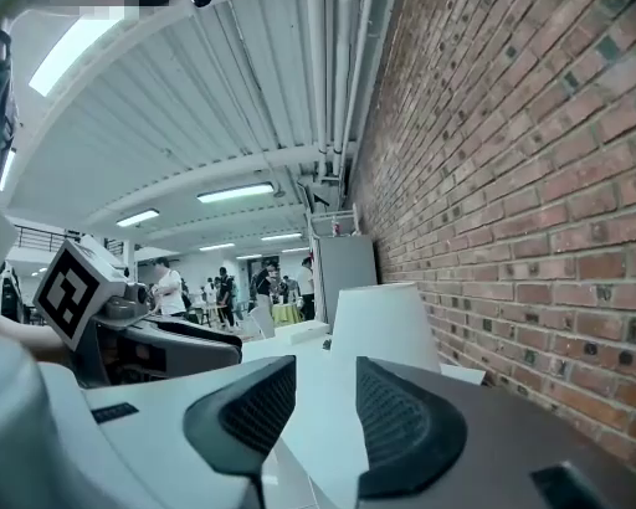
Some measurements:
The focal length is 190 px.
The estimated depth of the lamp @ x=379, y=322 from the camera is 27cm.
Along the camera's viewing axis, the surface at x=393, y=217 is 131cm out.
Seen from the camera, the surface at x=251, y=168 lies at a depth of 256cm.
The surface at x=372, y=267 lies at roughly 169cm from the camera.
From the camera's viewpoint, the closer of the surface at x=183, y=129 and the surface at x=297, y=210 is the surface at x=183, y=129.
